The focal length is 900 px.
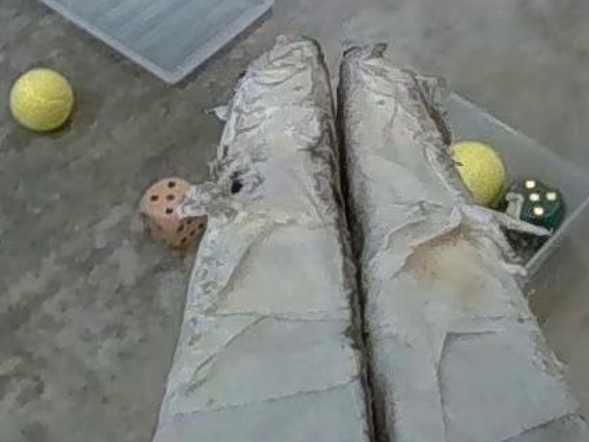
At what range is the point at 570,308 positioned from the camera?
32.68 inches

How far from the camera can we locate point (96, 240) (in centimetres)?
87.8

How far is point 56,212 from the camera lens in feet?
2.946

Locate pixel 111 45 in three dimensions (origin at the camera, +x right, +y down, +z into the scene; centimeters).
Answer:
(-21.6, -20.7, 102.9)

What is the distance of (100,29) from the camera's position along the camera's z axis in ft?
3.432

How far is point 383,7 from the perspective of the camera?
106.5cm

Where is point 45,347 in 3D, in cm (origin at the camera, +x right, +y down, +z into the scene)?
(-22.6, 11.3, 81.4)

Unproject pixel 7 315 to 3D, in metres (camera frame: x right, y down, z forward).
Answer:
(-0.267, 0.087, 0.833)

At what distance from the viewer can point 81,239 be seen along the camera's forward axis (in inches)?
34.65

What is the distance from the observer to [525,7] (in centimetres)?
106.1

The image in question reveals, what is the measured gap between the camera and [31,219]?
2.933ft

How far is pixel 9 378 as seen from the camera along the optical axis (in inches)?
31.37
